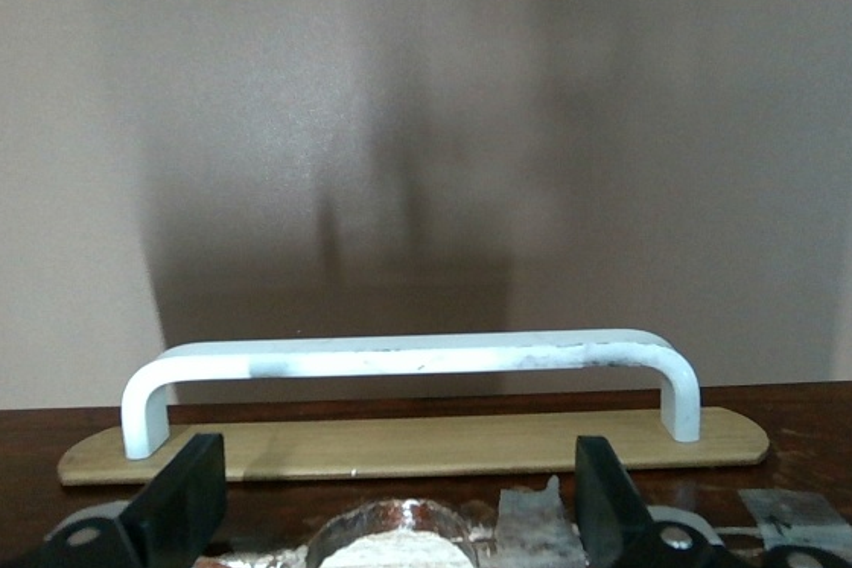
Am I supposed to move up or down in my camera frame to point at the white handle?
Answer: up
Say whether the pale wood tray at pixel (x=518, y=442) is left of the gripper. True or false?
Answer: False
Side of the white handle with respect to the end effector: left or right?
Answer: right
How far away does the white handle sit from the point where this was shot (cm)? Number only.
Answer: 16.6
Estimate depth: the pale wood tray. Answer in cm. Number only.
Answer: 17.1
